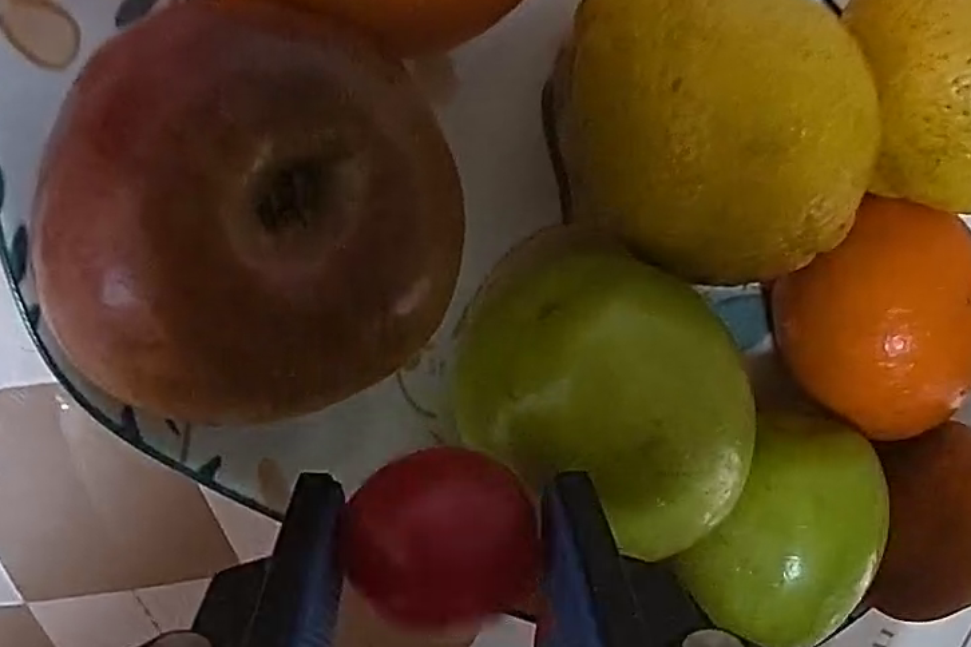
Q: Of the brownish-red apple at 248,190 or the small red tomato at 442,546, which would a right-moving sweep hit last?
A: the small red tomato
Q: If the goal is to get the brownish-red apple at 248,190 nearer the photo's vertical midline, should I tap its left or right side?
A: left
